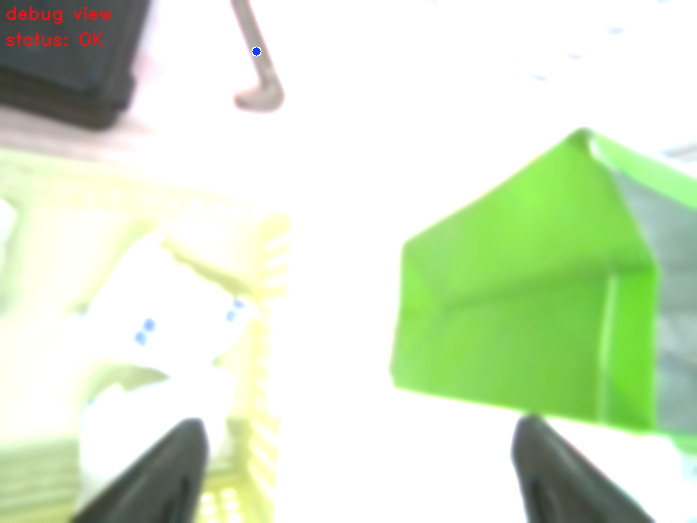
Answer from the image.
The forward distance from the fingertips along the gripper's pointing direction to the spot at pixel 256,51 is 326 mm.
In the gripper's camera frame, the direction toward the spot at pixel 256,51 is up.
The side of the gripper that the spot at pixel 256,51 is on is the left.
